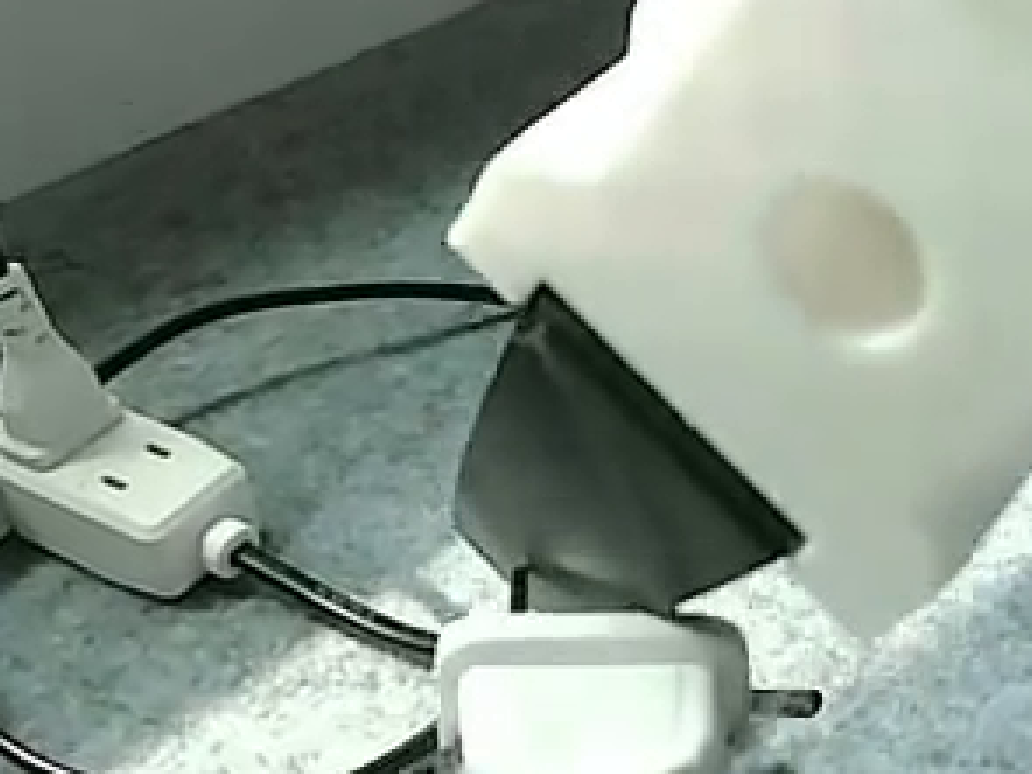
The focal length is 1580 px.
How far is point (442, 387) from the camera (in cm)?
41.6
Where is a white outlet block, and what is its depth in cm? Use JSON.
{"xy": [127, 509], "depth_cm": 33.0}
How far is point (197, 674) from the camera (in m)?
0.33
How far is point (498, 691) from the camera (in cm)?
12.5
